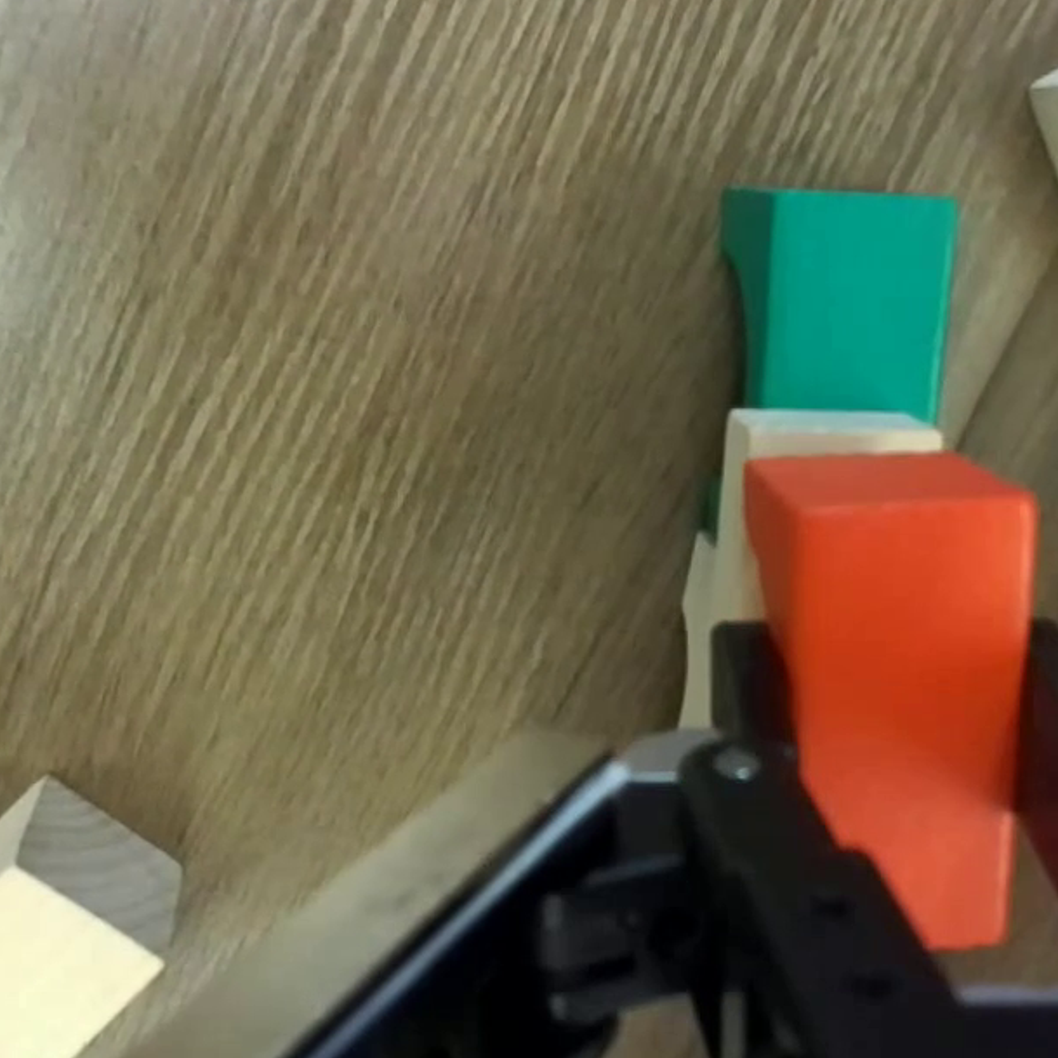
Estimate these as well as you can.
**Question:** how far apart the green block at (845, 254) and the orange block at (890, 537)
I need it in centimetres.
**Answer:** 5.8 cm.

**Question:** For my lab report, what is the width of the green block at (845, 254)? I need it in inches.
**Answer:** 1.2 in.

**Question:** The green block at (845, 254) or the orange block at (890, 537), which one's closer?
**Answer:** The orange block.

